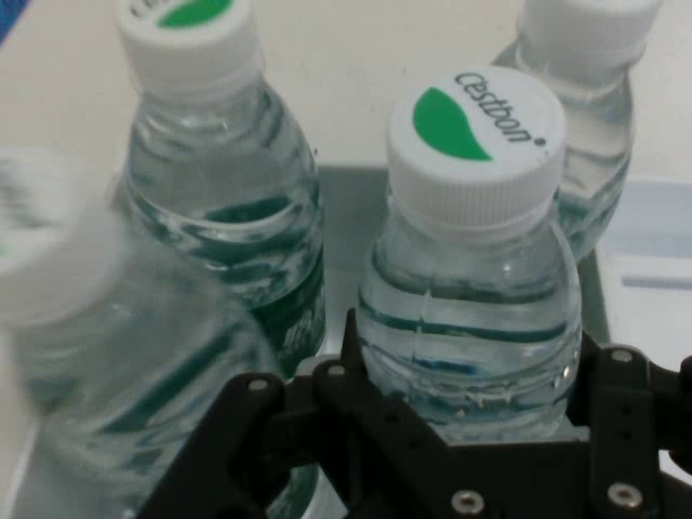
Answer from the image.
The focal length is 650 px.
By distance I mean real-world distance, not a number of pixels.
The distance separating point column 222, row 476 and point column 573, row 482 is roughly 5.7cm.
Seen from the camera, point column 473, row 503 lies at a depth of 9.3cm.
The estimated depth of point column 204, row 466 from the camera is 11.1cm.
